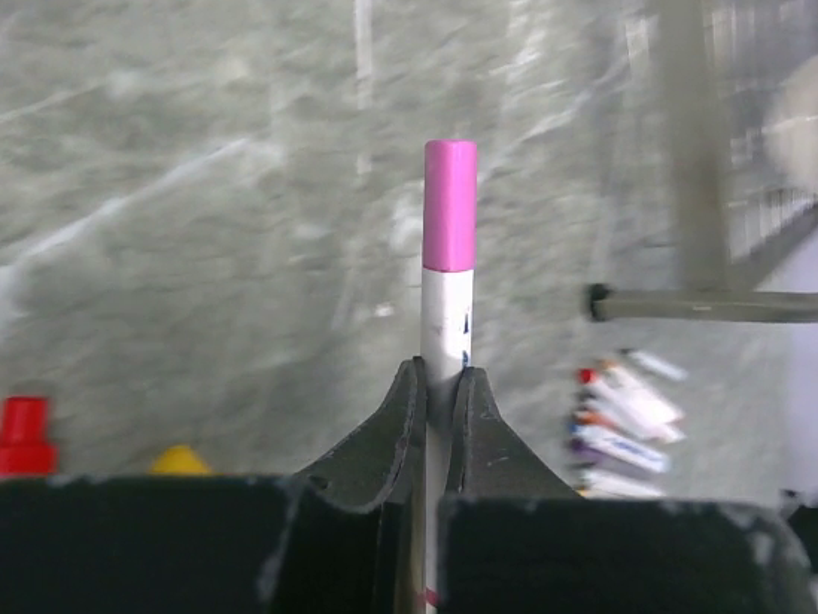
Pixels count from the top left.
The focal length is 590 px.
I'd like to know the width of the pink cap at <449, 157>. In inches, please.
0.4 in.

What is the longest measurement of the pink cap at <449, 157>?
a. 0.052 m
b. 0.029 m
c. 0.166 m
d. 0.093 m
b.

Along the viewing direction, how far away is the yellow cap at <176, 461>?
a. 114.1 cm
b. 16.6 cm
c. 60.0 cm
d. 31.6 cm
b.

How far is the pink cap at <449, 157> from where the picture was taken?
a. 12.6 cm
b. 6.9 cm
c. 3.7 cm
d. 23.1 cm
a.

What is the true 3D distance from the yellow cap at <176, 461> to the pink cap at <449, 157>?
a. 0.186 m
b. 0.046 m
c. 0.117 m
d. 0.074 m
c.

